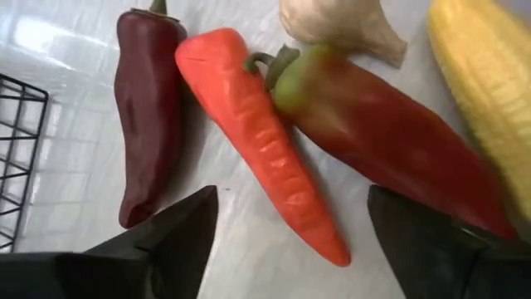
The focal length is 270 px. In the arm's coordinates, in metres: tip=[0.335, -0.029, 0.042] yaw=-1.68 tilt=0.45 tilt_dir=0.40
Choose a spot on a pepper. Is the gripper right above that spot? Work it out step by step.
Pepper: pixel (152, 33)
Going straight down, the gripper lands at: (300, 192)
Gap right in the picture: about -0.076 m
Gap up in the picture: about 0.083 m
Picture right, in the arm's axes = (cos(yaw), sin(yaw)) = (cos(-1.68), sin(-1.68)) = (-0.109, -0.994)
Picture up, in the arm's axes = (-sin(yaw), cos(yaw)) = (0.994, -0.109)
Move = gap right * picture right + gap up * picture up = -0.076 * (-0.109, -0.994) + 0.083 * (0.994, -0.109) = (0.091, 0.066) m
Goal = tip + move = (0.335, -0.029) + (0.091, 0.066) = (0.426, 0.037) m
Distance to move = sqrt(0.091^2 + 0.066^2) = 0.112 m
Lined up (within 0.02 m)? 0.112 >= 0.02, so no
